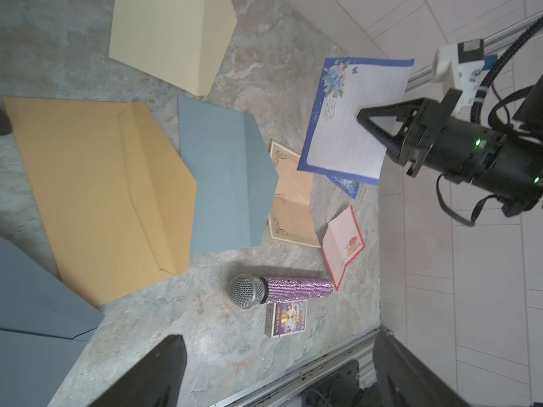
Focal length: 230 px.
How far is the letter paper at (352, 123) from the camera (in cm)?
30.4
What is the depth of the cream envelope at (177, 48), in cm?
32.4
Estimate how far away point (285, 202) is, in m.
0.45
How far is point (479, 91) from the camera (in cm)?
26.5
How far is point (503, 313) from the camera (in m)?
0.53
